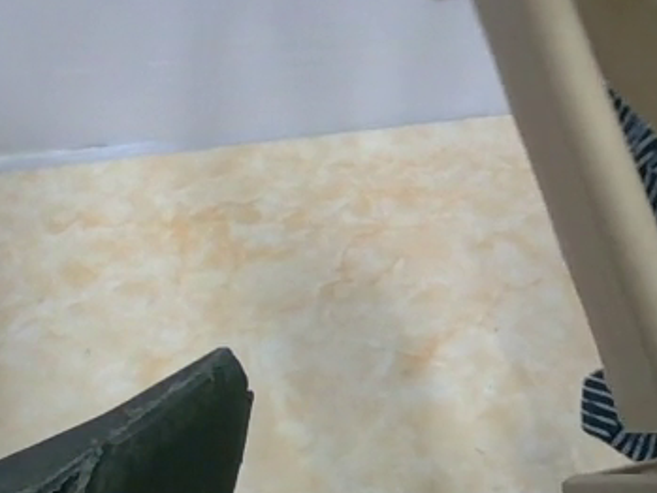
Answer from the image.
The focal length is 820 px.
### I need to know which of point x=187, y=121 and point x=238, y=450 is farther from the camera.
point x=187, y=121

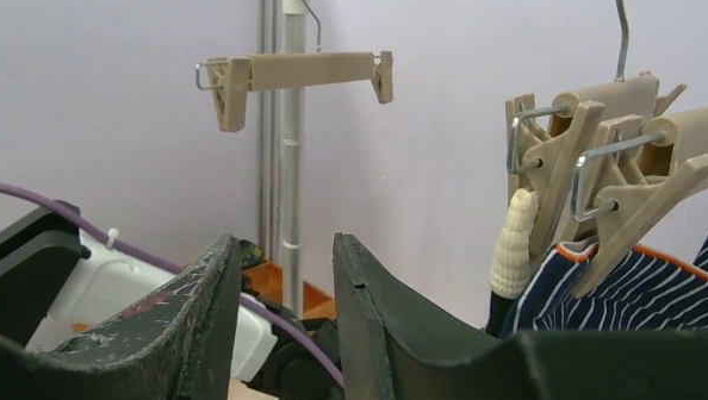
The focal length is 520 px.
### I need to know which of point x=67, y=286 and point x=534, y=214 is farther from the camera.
point x=67, y=286

